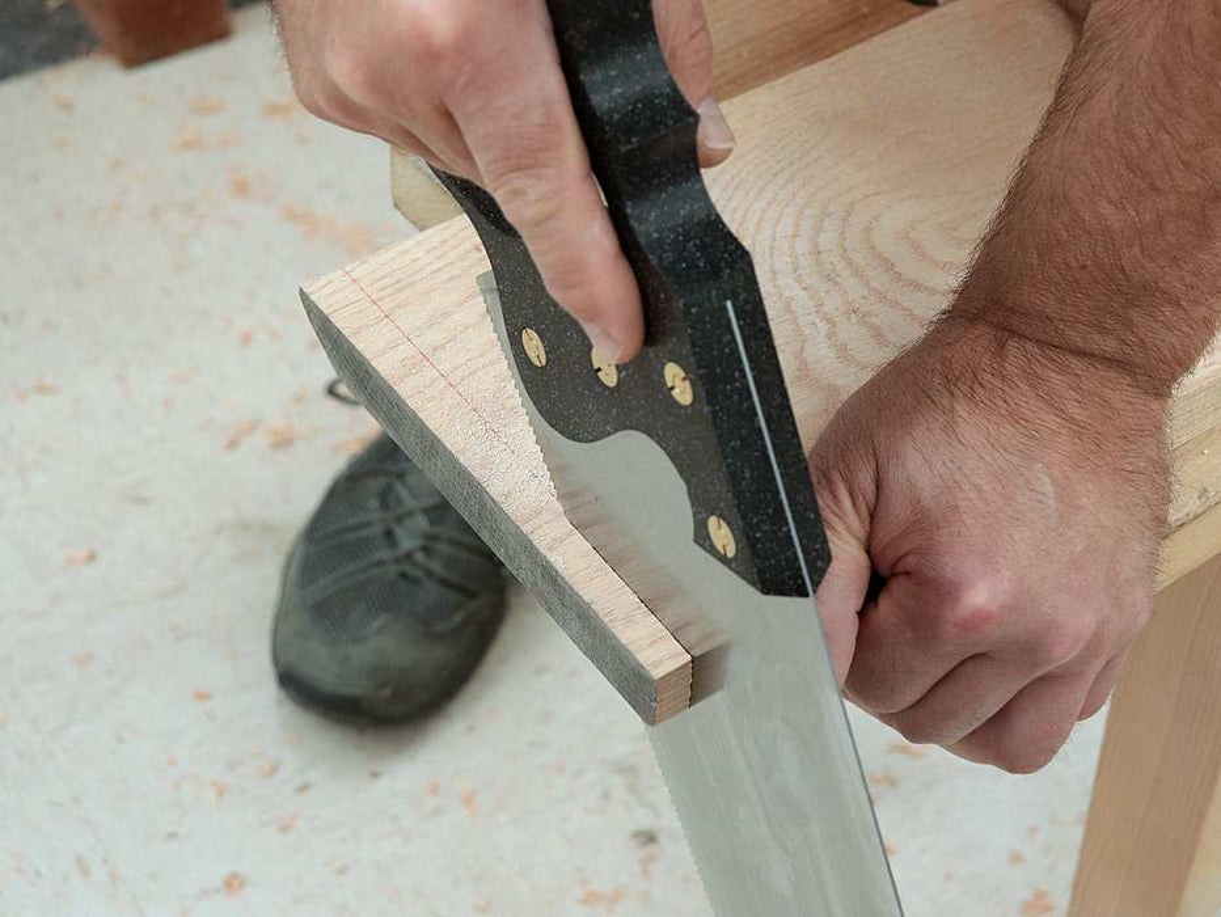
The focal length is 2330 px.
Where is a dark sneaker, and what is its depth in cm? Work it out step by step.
Location: (384, 596)
Edge pixels: (360, 722), (408, 460)
Size in the image = √((408 - 360)² + (722 - 460)²) = 266 px
Physical size ≈ 12.5 cm
Distance from the camera = focal length · physical size / size in the image = 2330 · 12.5 / 266 = 109.5 cm
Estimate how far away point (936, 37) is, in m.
0.760
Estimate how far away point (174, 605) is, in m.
1.158
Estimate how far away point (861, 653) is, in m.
0.620
